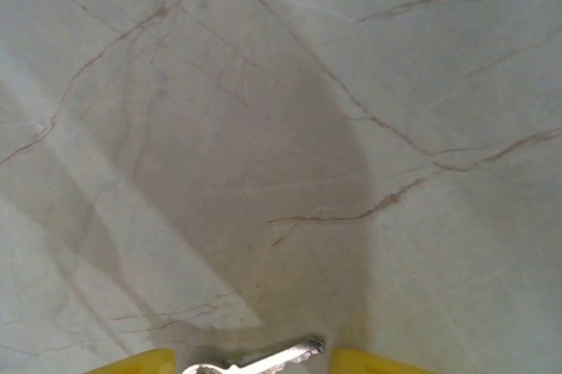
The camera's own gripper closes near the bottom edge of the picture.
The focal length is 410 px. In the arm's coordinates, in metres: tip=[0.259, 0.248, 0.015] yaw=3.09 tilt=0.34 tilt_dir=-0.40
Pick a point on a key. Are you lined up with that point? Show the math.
Key: pixel (266, 364)
Where the gripper would land: (257, 358)
Gap right in the picture ≈ 0.003 m
Gap up in the picture ≈ -0.001 m
Picture right, in the arm's axes = (cos(yaw), sin(yaw)) = (cos(3.09), sin(3.09)) = (-0.999, 0.052)
Picture up, in the arm's axes = (-sin(yaw), cos(yaw)) = (-0.052, -0.999)
Move = gap right × picture right + gap up × picture up = 0.003 × (-0.999, 0.052) + (-0.001) × (-0.052, -0.999) = (-0.003, 0.001) m
Target = tip + move = (0.259, 0.248) + (-0.003, 0.001) = (0.256, 0.249) m
Length of the move = √((-0.003)² + 0.001²) = 0.003 m
Lined up (within 0.02 m)? 0.003 < 0.02, so yes
